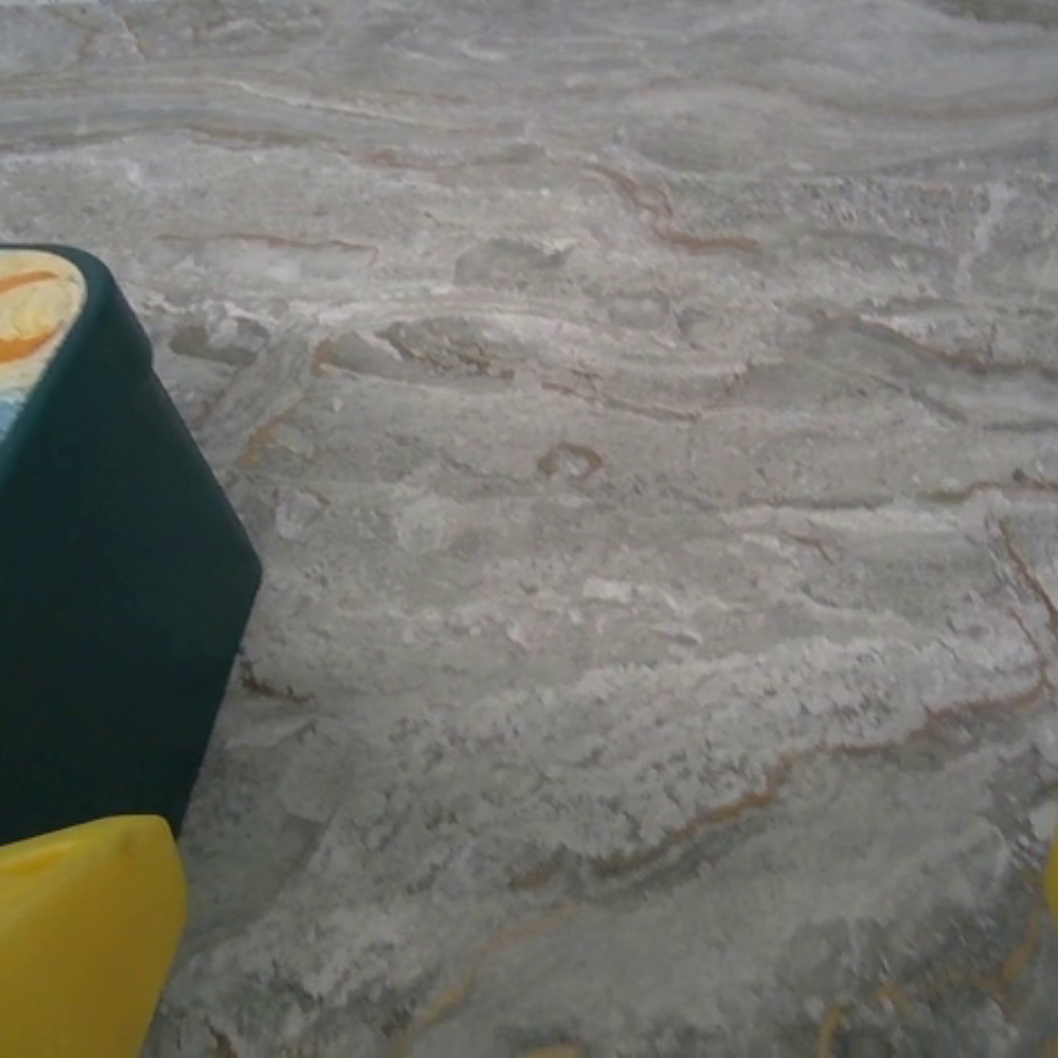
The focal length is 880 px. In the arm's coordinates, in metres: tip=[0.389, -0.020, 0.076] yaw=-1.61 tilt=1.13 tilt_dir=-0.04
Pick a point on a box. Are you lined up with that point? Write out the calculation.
Box: pixel (41, 588)
Spot straight below the gripper: (621, 980)
Gap right in the image ≈ -0.074 m
Gap up in the image ≈ 0.034 m
Image right, in the arm's axes = (cos(yaw), sin(yaw)) = (cos(-1.61), sin(-1.61)) = (-0.039, -0.999)
Image up, in the arm's axes = (-sin(yaw), cos(yaw)) = (0.999, -0.039)
Move = gap right × image right + gap up × image up = -0.074 × (-0.039, -0.999) + 0.034 × (0.999, -0.039) = (0.037, 0.073) m
New position = tip + move = (0.389, -0.020) + (0.037, 0.073) = (0.426, 0.053) m
Distance to move = √(0.037² + 0.073²) = 0.082 m
Lined up (within 0.02 m)? 0.082 ≥ 0.02, so no
